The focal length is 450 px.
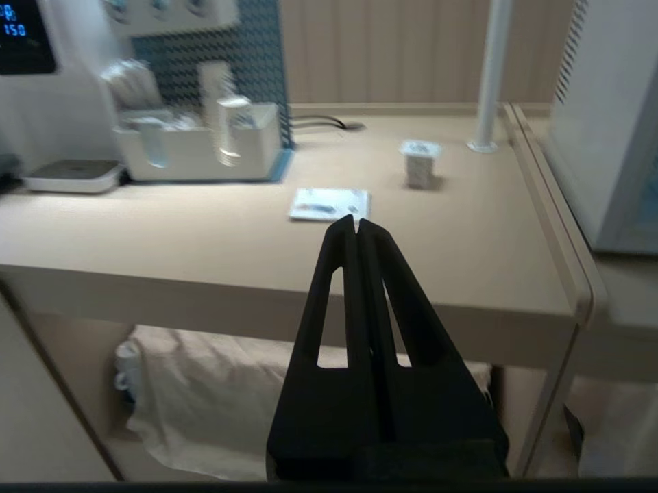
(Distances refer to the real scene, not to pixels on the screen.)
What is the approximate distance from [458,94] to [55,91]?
2.822ft

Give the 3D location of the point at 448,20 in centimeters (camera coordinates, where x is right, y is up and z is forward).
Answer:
(26.0, 49.4, 97.8)

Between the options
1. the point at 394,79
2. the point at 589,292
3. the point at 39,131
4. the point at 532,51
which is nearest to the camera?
the point at 589,292

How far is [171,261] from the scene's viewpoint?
2.062ft

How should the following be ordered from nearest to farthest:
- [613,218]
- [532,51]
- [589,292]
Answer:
[589,292] < [613,218] < [532,51]

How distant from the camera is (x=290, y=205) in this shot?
2.442 feet

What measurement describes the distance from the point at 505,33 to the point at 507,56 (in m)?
0.227

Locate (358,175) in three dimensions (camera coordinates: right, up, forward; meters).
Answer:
(0.053, 0.131, 0.827)

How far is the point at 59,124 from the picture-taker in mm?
868

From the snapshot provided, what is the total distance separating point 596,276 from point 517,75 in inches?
26.14

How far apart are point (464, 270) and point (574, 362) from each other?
0.170 metres

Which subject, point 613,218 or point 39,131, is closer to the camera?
point 613,218

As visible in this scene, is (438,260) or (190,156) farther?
(190,156)

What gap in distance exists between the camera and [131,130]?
80.4cm

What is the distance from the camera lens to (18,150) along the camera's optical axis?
864 mm

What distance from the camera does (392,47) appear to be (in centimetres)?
103.0

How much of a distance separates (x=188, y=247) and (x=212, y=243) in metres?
0.036

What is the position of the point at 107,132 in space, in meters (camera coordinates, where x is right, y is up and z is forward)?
(-0.433, 0.223, 0.855)

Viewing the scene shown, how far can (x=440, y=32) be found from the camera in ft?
3.257

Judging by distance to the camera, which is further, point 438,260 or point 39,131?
point 39,131

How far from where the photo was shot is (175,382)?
913 mm

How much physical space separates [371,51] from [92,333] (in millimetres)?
874

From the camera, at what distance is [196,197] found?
0.790m
